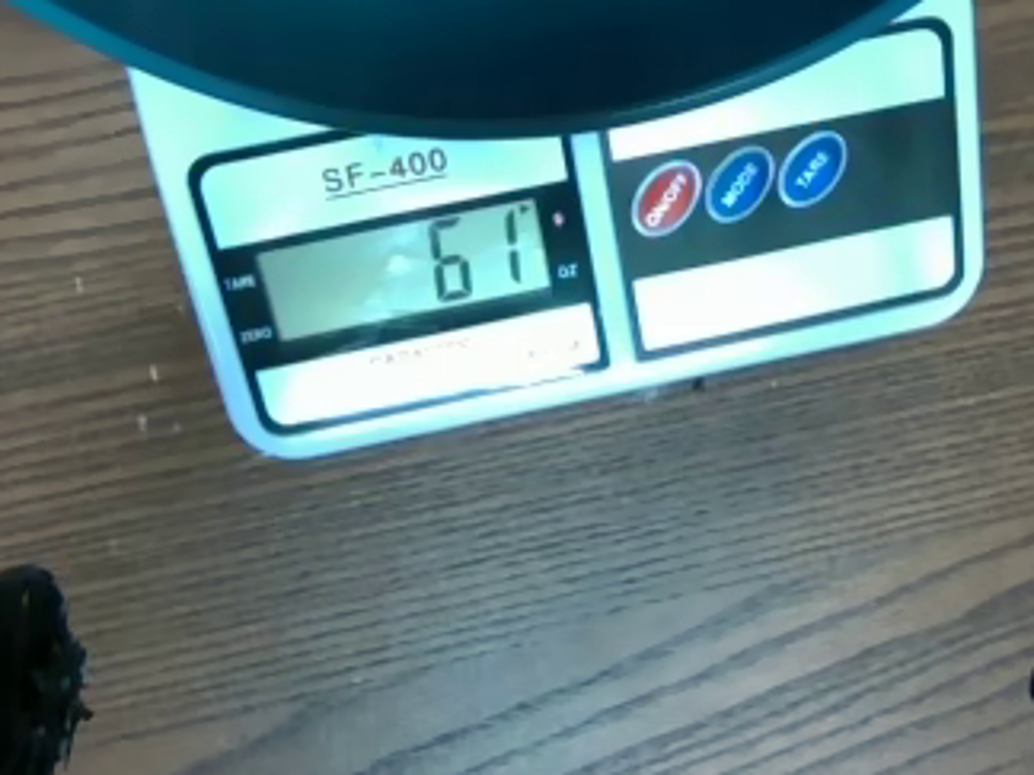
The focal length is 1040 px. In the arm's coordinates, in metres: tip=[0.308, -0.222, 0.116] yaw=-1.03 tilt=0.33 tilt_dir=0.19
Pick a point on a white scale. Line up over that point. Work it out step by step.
White scale: at (789, 279)
Going straight down, the gripper lands at: (514, 354)
Error right in the image ≈ 0.055 m
Error up in the image ≈ 0.015 m
Image right, in the arm's axes = (cos(yaw), sin(yaw)) = (cos(-1.03), sin(-1.03)) = (0.515, -0.857)
Image up, in the arm's axes = (-sin(yaw), cos(yaw)) = (0.857, 0.515)
Move = error right * image right + error up * image up = 0.055 * (0.515, -0.857) + 0.015 * (0.857, 0.515) = (0.041, -0.039) m
Target = tip + move = (0.308, -0.222) + (0.041, -0.039) = (0.349, -0.261) m
Length of the move = sqrt(0.041^2 + (-0.039)^2) = 0.057 m
Lined up before moving (within 0.02 m)? 0.057 >= 0.02, so no
